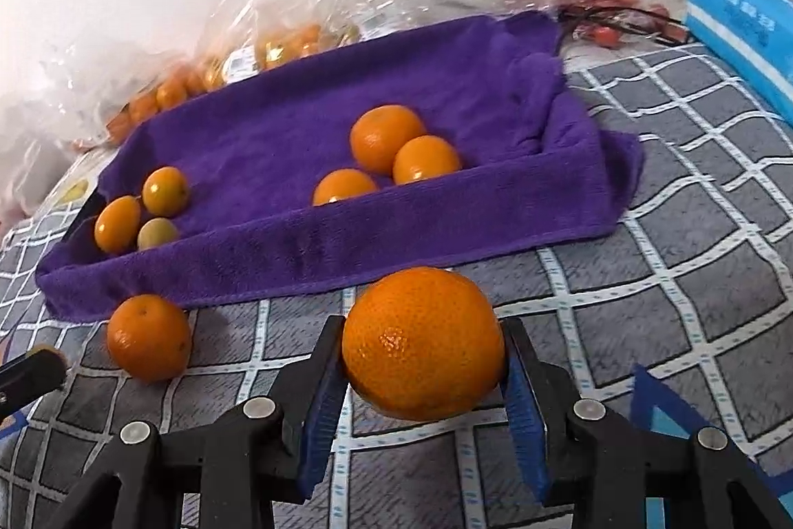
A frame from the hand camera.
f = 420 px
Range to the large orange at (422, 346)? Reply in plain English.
The large orange at (422, 346) is at a depth of 3.7 inches.
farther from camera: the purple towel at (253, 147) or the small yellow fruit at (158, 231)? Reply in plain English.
Between the purple towel at (253, 147) and the small yellow fruit at (158, 231), the greater distance from the camera belongs to the purple towel.
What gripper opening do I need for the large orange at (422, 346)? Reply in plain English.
The real width of the large orange at (422, 346) is roughly 1.5 inches.
